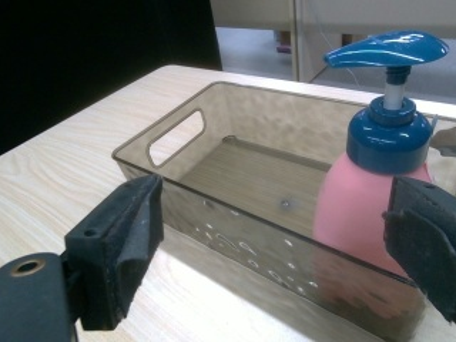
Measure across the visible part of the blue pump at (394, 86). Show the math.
Actual size ≈ 6.2 cm
Edges: (382, 35), (413, 168)
Size in the image = √((413 − 382)² + (168 − 35)²) = 137 px
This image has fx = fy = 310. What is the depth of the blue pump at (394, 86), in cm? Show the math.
Distance = focal length × actual size / size in the image = 310 × 6.2 / 137 = 14.0 cm
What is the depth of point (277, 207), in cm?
29.9
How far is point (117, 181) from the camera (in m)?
0.370
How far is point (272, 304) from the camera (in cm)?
22.8
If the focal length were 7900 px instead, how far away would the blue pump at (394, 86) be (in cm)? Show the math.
Distance = focal length × actual size / size in the image = 7900 × 6.2 / 137 = 357.5 cm
